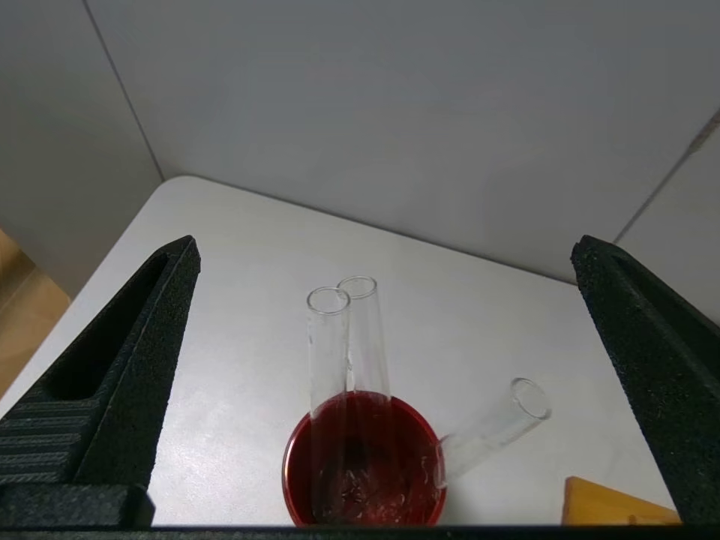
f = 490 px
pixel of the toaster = Toaster not found
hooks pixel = Not visible
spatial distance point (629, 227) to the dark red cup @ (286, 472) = 28.2 cm
